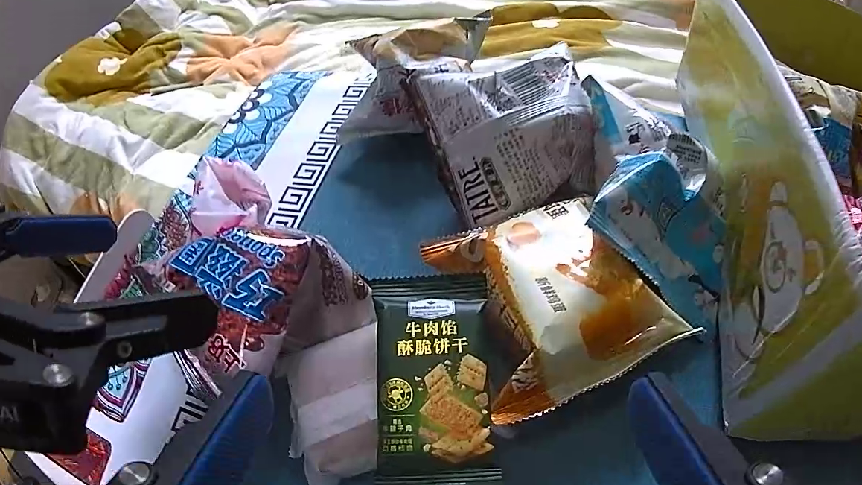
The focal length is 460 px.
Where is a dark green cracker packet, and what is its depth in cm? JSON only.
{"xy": [431, 336], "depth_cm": 18.0}
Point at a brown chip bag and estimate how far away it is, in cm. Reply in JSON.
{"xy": [567, 296], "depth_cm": 17.3}
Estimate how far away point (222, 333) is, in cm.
16.2
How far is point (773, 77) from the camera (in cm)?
15.4
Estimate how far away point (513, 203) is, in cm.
23.5
